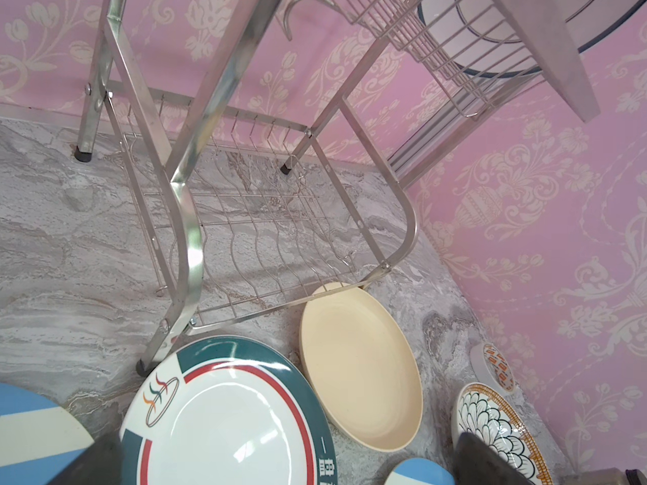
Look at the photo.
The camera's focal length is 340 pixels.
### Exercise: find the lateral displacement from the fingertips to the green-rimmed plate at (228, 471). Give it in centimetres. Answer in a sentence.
The left/right gap between the gripper fingers and the green-rimmed plate at (228, 471) measures 4.9 cm left.

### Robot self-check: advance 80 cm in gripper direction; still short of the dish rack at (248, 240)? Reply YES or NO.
NO.

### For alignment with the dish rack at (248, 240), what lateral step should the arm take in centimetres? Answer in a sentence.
Measured left/right from the fingertips, the dish rack at (248, 240) sits 4.7 cm left.

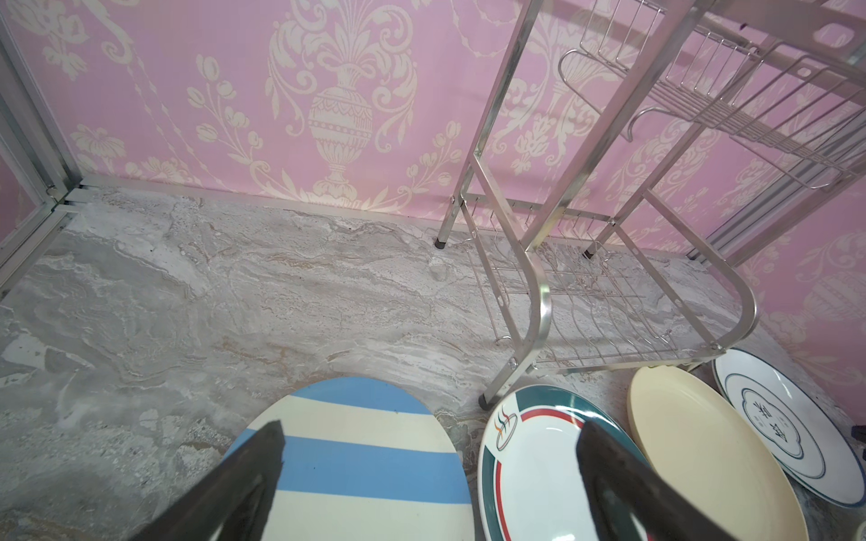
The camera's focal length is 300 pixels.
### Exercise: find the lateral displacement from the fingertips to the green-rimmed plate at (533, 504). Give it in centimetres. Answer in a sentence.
The left/right gap between the gripper fingers and the green-rimmed plate at (533, 504) measures 9.7 cm right.

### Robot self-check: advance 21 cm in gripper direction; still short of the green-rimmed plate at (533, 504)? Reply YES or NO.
NO.

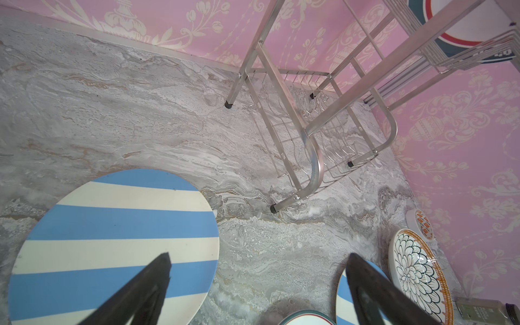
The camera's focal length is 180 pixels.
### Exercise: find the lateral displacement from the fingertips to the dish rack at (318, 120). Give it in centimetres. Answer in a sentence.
The left/right gap between the gripper fingers and the dish rack at (318, 120) measures 7.7 cm right.

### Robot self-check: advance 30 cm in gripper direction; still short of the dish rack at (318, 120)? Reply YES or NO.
NO.

